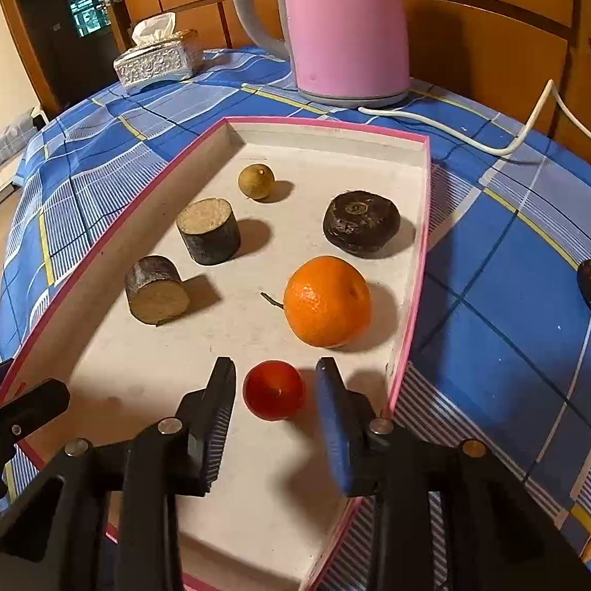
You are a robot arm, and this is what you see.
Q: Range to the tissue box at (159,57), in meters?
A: 0.487 meters
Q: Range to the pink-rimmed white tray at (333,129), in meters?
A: 0.237 meters
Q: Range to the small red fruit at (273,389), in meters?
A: 0.119 meters
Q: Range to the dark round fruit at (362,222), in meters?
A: 0.167 meters
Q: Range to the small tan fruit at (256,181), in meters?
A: 0.210 meters
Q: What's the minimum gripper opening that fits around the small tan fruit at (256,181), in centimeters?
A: 2.6 centimeters
